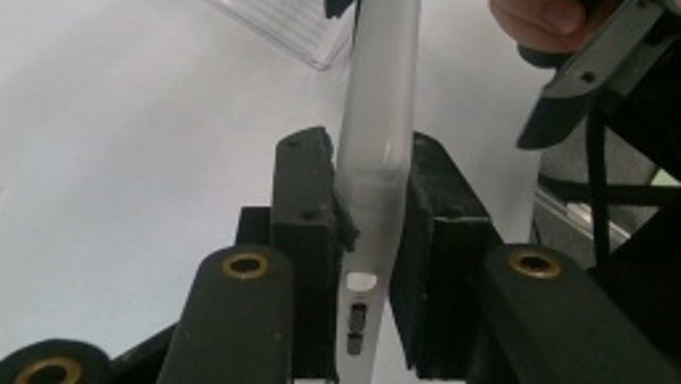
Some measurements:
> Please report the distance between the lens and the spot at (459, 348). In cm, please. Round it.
The distance from the camera to the spot at (459, 348) is 8cm.
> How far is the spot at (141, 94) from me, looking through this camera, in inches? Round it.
From the viewpoint of this photo, the spot at (141, 94) is 11in away.
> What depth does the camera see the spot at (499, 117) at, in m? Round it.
Measured from the camera, the spot at (499, 117) is 0.40m away.
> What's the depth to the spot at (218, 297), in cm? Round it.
The depth of the spot at (218, 297) is 7cm.
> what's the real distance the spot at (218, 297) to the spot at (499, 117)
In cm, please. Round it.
As the crow flies, the spot at (218, 297) to the spot at (499, 117) is 36cm.
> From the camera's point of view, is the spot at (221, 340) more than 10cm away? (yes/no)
no
